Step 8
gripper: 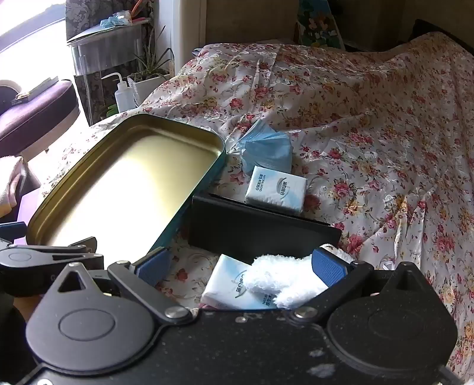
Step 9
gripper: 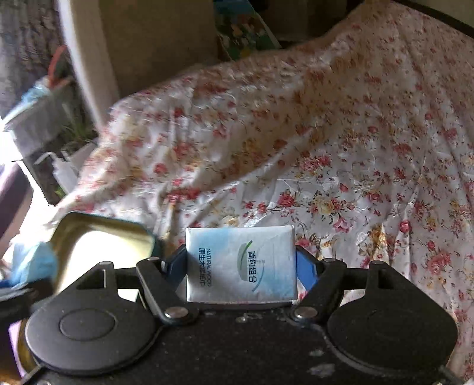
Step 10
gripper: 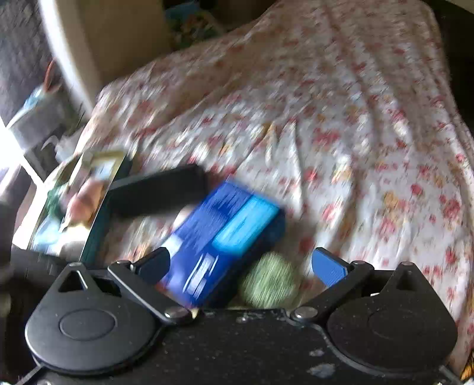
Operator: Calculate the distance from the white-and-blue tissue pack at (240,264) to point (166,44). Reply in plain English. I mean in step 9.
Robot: Estimated: 568 mm.
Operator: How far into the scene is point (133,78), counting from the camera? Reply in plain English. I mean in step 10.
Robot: Close to 492 mm.
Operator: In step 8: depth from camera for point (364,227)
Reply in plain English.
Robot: It's 270 mm away.
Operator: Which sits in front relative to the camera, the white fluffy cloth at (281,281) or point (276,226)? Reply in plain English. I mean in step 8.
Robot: The nearer one is the white fluffy cloth at (281,281).
